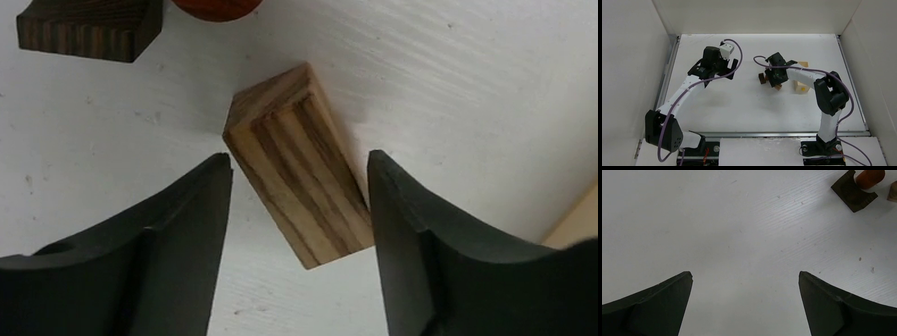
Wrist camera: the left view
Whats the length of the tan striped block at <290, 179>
6.4 cm

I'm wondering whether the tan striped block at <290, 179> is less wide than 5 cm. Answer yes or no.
yes

